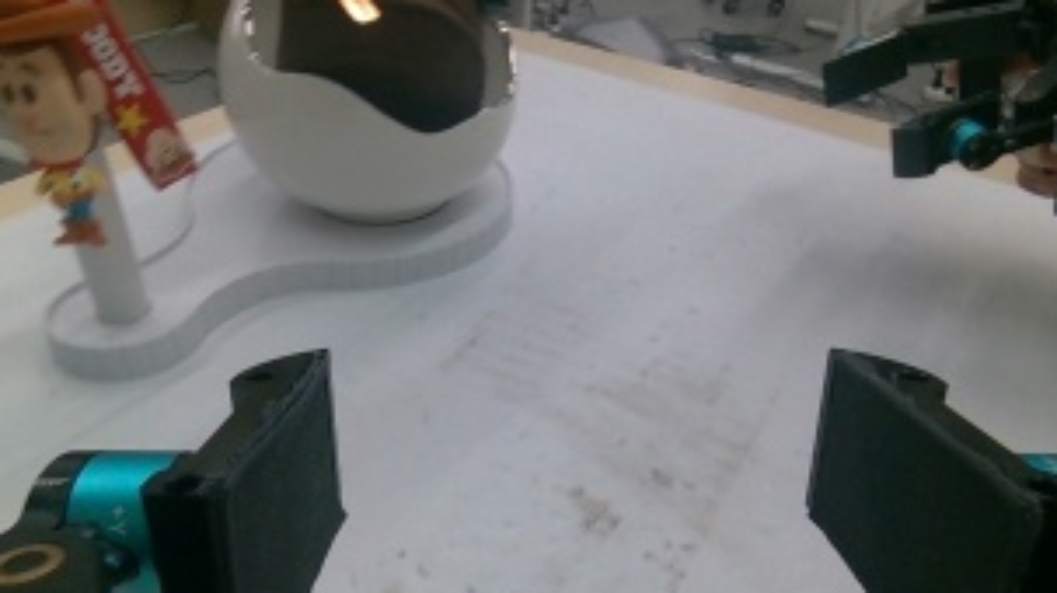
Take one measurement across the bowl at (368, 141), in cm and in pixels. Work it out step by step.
True size: about 12.7 cm
Edge pixels: (221, 99), (514, 99)
Apparent size = 514 - 221 = 293 px
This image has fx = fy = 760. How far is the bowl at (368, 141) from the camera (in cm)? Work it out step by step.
Depth = focal length * true size / apparent size = 760 * 12.7 / 293 = 32.9 cm
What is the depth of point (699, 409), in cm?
29.9
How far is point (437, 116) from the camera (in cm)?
31.2
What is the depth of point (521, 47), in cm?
68.6
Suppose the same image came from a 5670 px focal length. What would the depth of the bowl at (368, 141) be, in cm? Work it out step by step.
Depth = focal length * true size / apparent size = 5670 * 12.7 / 293 = 245.8 cm
